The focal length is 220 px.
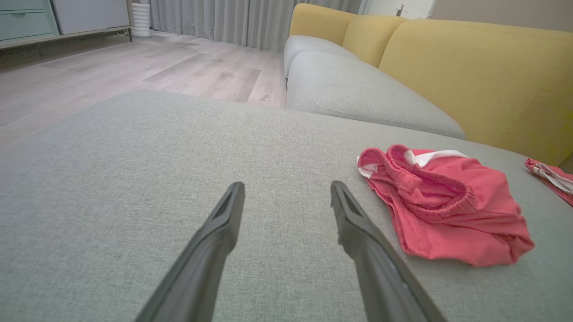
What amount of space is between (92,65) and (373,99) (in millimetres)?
2021

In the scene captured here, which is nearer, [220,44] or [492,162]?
[492,162]

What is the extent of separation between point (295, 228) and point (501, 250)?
205mm

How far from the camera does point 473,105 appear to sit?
73.8 cm

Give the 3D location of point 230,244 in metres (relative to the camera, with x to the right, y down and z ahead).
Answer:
(-0.021, 0.028, 0.081)

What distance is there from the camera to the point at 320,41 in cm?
206.3

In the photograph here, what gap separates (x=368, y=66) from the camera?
1257mm

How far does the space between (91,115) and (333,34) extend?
9.048 feet

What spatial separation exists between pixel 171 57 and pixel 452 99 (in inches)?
91.25

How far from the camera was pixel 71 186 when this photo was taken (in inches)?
8.14

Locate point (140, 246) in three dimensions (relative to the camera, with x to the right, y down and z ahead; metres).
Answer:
(-0.118, 0.062, 0.174)

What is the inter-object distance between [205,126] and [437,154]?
0.32 m

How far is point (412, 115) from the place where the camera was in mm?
680

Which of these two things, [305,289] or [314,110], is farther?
[314,110]

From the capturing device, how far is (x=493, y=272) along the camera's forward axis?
20.8 cm

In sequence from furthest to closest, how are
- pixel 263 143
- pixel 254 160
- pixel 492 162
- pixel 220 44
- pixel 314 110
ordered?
pixel 220 44 > pixel 314 110 > pixel 492 162 > pixel 263 143 > pixel 254 160

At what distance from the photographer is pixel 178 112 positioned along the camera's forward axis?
35.9 centimetres

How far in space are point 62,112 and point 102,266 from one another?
1.29m

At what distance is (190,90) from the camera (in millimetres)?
1472

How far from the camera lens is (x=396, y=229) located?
0.22m

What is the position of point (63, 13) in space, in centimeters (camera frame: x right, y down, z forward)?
(-165.5, -116.9, 148.9)

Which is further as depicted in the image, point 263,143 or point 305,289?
point 263,143

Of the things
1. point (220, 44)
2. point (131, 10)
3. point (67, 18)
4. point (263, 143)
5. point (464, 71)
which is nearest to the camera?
point (263, 143)
